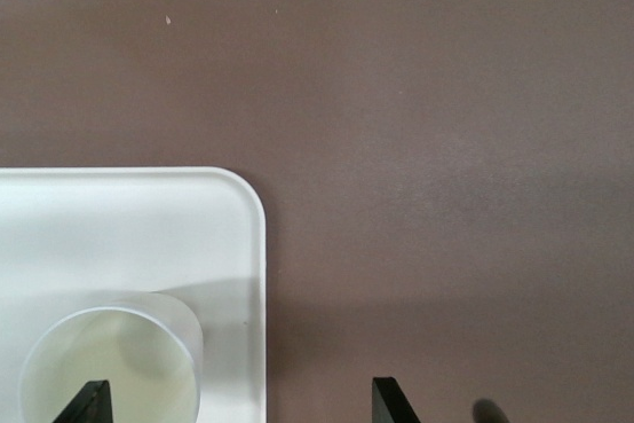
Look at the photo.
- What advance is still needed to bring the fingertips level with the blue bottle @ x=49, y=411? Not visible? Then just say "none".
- none
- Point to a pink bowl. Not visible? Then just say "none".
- none
